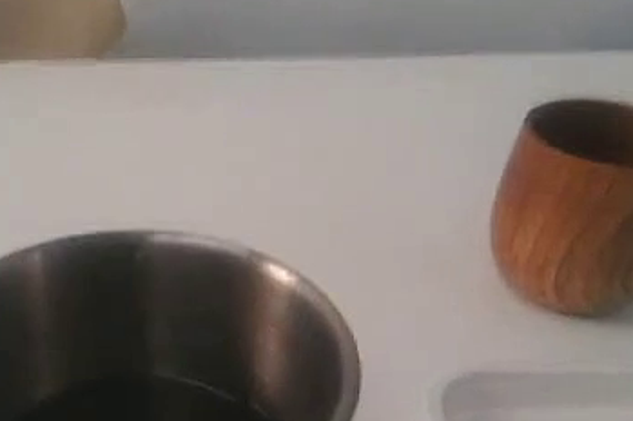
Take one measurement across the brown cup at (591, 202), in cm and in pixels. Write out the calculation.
Physical span ≈ 9.2 cm
Edges: (556, 308), (624, 103)
Span in pixels = √((624 - 556)² + (308 - 103)²) = 216 px
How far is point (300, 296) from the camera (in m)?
0.20
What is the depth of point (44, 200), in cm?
46.5
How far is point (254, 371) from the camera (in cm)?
21.3
